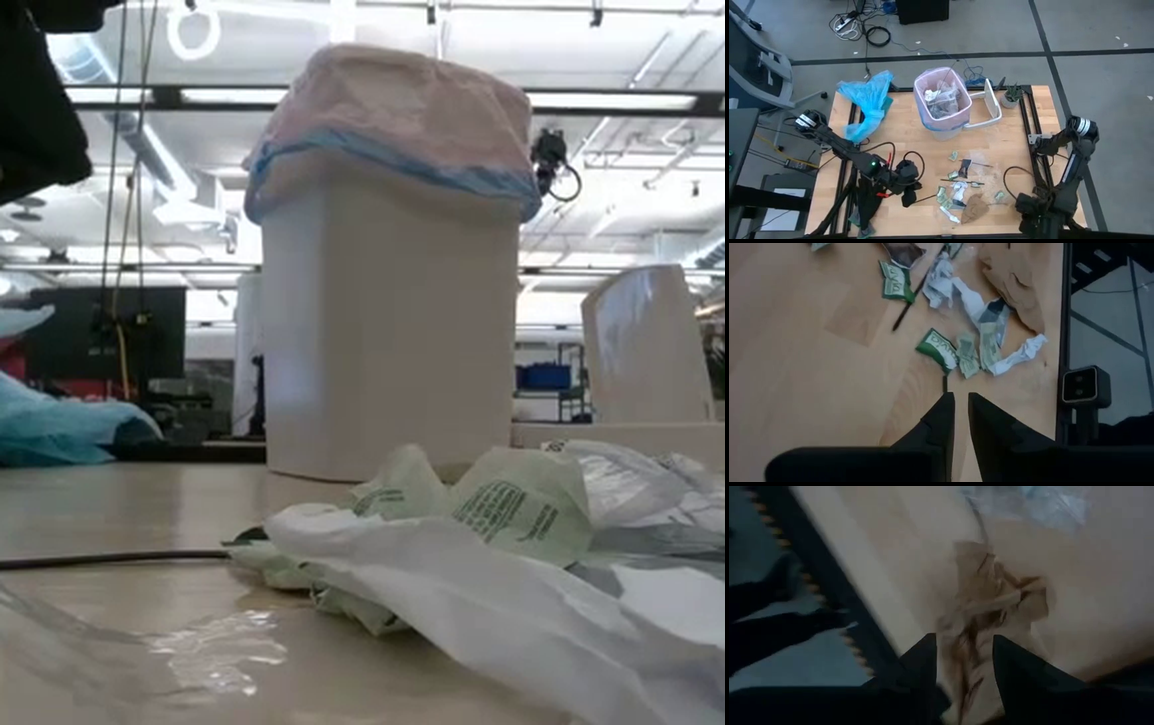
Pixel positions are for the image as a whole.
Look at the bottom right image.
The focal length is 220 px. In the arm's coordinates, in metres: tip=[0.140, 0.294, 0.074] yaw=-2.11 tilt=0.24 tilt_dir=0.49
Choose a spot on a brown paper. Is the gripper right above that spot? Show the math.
Brown paper: at (994, 612)
Where the gripper would land: (972, 609)
Error right in the image ≈ 0.018 m
Error up in the image ≈ -0.003 m
Image right, in the arm's axes = (cos(yaw), sin(yaw)) = (cos(-2.11), sin(-2.11)) = (-0.513, -0.858)
Image up, in the arm's axes = (-sin(yaw), cos(yaw)) = (0.858, -0.513)
Move = error right × image right + error up × image up = 0.018 × (-0.513, -0.858) + (-0.003) × (0.858, -0.513) = (-0.012, -0.014) m
Goal = tip + move = (0.140, 0.294) + (-0.012, -0.014) = (0.128, 0.280) m
Distance to move = √((-0.012)² + (-0.014)²) = 0.018 m
Lined up (within 0.02 m)? 0.018 < 0.02, so yes
